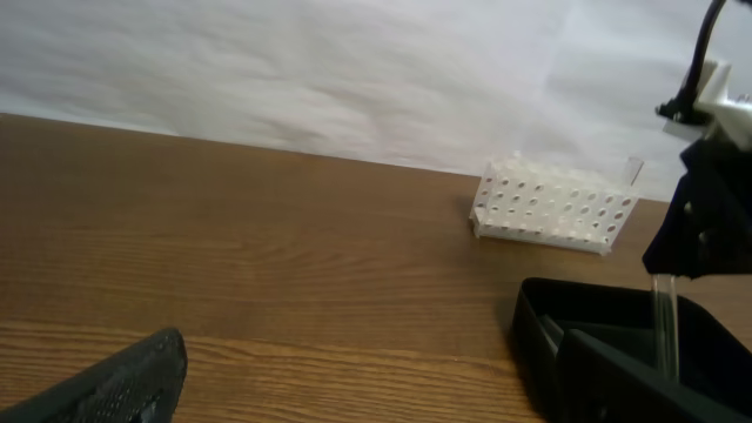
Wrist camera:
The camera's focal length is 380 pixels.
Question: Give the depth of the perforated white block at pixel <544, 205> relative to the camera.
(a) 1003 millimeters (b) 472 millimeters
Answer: (b)

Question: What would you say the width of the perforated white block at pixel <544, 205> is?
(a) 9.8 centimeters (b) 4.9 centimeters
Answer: (a)

